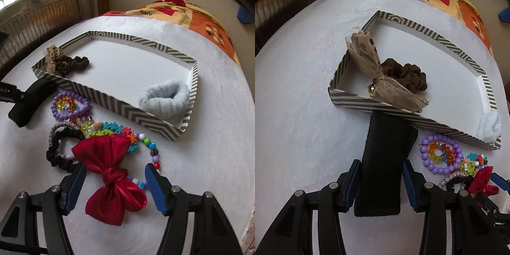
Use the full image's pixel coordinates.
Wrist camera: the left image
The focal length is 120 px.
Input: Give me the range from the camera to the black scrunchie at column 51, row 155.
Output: About 128 millimetres.
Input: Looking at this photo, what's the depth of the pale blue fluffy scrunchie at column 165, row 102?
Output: Roughly 142 millimetres from the viewpoint.
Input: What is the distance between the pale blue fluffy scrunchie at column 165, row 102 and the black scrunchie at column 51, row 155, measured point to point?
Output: Roughly 157 millimetres.
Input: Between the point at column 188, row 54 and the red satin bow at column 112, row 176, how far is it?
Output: Straight line: 377 millimetres.
